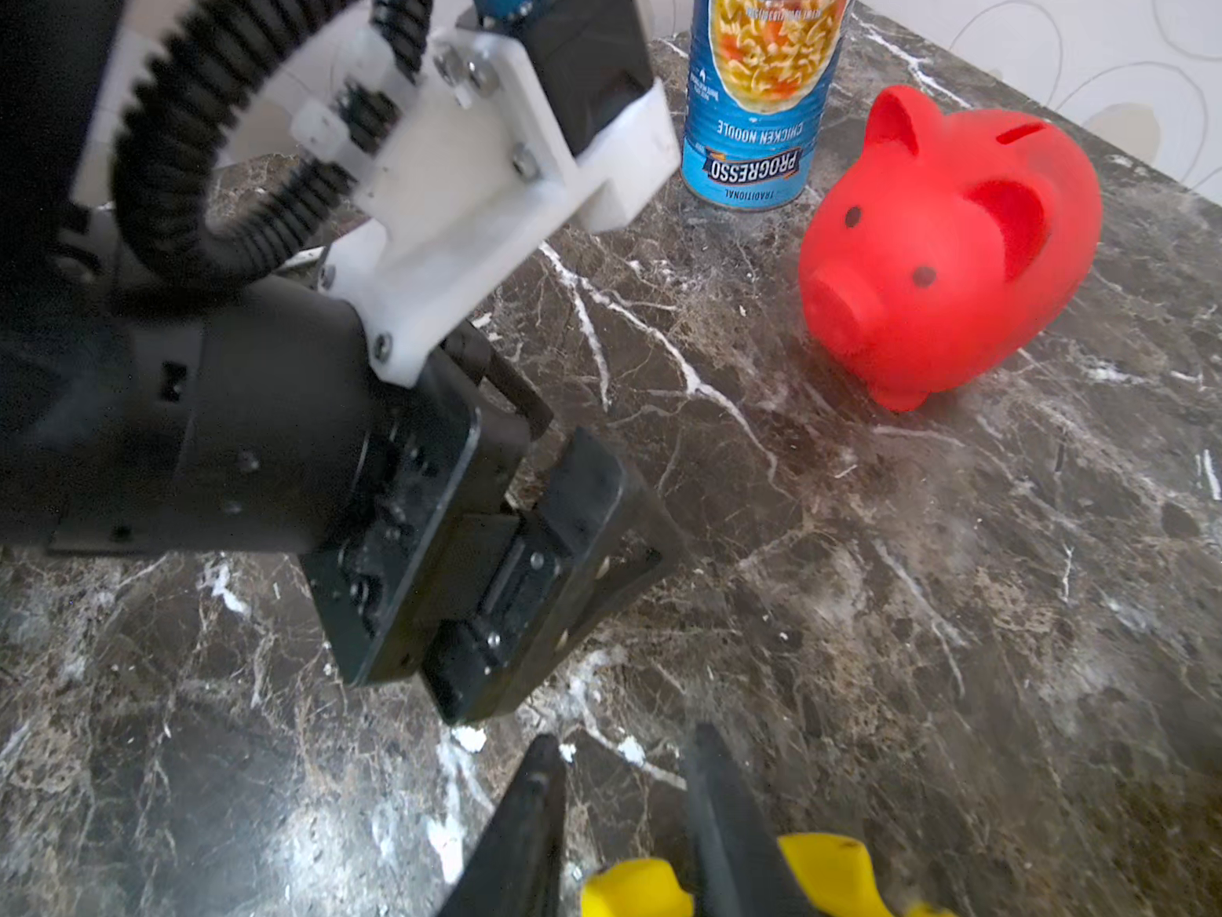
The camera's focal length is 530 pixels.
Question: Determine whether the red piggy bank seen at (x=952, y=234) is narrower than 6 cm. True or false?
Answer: False.

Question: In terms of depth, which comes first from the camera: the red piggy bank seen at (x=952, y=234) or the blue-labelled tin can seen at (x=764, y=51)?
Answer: The red piggy bank.

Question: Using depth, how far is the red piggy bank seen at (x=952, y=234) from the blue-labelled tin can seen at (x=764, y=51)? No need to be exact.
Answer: 15 cm.

